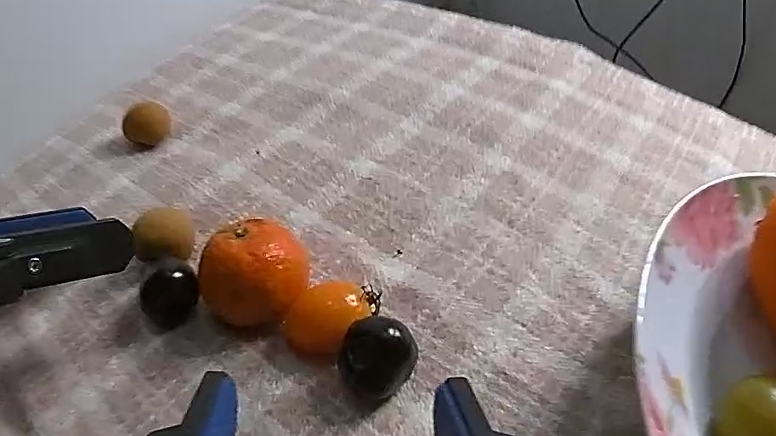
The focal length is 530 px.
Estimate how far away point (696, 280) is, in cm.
14.5
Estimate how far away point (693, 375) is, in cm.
13.1
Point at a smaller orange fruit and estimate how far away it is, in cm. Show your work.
Position in the image: (327, 319)
Edge pixels: (295, 351), (354, 283)
Span in pixels = √((354 - 295)² + (351 - 283)²) = 90 px
Actual span ≈ 3.0 cm
Distance = focal length · actual span / span in pixels = 530 · 3.0 / 90 = 17.7 cm
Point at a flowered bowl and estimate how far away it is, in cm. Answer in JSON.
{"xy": [680, 263], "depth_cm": 14.4}
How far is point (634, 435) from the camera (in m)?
0.14
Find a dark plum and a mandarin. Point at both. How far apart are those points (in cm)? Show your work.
Dark plum: at (378, 357), depth ≈ 15.1 cm
Mandarin: at (252, 269), depth ≈ 17.2 cm
Difference across the image ≈ 4.7 cm
Depth difference = 17.2 - 15.1 = 2.1 cm
Total distance = √(difference across the image² + depth difference²) = √(4.7² + 2.1²) = 5.1 cm
